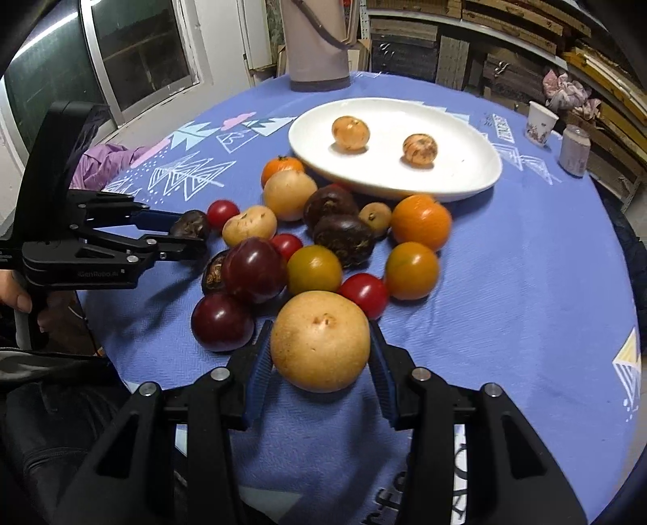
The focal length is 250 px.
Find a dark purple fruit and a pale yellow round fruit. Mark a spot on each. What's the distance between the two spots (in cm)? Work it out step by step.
Dark purple fruit: at (347, 236), depth ≈ 16.1 cm
Pale yellow round fruit: at (320, 339), depth ≈ 9.7 cm
Difference in the image plane ≈ 5.2 cm
Depth difference = 16.1 - 9.7 = 6.4 cm
Distance = sqrt(difference in the image plane^2 + depth difference^2) = sqrt(5.2^2 + 6.4^2) = 8.2 cm
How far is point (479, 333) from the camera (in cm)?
14.1
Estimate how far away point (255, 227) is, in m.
0.179
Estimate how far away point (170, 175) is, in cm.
30.8
